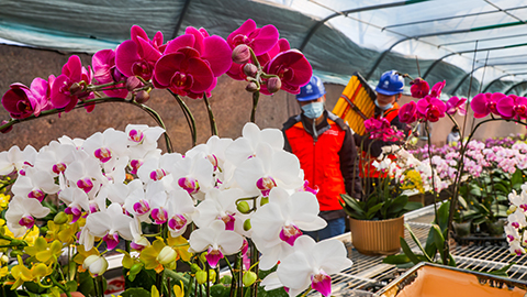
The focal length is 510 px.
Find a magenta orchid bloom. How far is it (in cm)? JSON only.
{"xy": [183, 73], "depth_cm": 80.1}
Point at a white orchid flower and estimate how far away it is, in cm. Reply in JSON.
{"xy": [283, 223], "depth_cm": 70.1}
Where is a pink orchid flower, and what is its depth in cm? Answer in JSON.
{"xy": [205, 53], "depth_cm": 81.6}
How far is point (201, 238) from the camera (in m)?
0.73
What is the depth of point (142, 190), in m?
0.74
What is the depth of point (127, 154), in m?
0.86
